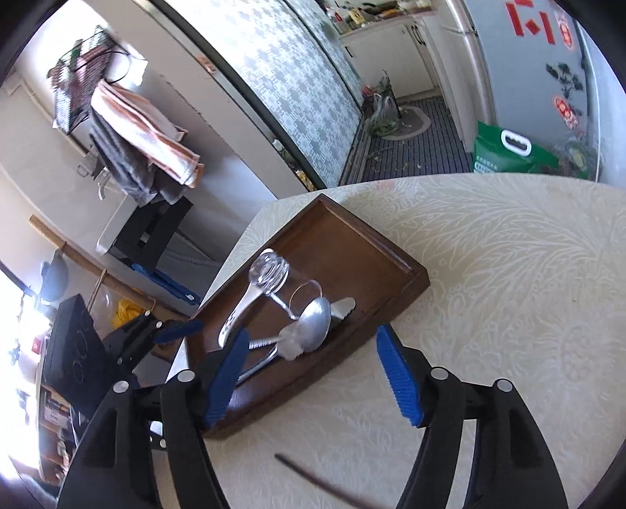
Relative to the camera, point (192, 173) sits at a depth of 0.512 m.
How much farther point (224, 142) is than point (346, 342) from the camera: 0.369 m.
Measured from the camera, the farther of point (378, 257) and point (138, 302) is point (138, 302).
